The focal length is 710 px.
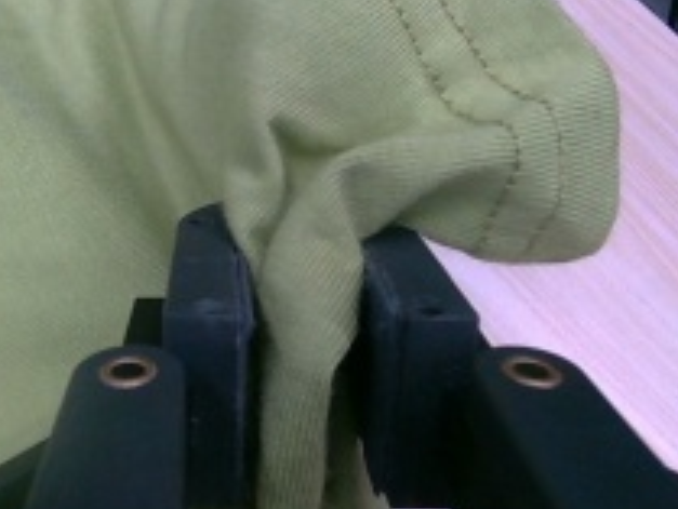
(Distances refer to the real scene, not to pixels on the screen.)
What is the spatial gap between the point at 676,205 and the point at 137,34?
0.846 feet

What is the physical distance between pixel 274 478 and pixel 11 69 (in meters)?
0.12

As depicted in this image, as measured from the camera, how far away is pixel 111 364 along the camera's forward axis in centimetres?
6.9

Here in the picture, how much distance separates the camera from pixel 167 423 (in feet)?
0.20

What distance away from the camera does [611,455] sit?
0.209 ft

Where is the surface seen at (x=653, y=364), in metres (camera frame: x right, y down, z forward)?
(0.114, 0.040, 0.285)

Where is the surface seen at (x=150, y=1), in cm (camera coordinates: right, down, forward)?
(-3.5, -4.8, 12.7)

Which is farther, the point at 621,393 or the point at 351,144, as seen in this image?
the point at 621,393

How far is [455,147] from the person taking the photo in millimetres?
87

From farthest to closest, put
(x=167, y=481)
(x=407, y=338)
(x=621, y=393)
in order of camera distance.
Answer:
(x=621, y=393), (x=407, y=338), (x=167, y=481)

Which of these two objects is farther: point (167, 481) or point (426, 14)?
point (426, 14)

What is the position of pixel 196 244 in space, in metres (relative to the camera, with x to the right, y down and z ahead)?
(-0.018, -0.001, 0.089)

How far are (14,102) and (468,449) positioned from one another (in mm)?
125

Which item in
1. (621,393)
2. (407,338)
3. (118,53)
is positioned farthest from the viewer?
(621,393)

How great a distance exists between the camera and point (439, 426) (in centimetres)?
8.0

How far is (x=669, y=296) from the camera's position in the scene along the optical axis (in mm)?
298

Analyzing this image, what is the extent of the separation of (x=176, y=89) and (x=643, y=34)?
0.994 feet

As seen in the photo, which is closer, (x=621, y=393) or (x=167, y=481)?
(x=167, y=481)

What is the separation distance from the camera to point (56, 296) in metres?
0.15

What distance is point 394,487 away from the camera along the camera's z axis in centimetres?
8.2

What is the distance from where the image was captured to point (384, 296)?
7.9 cm

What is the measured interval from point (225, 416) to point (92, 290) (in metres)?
0.09
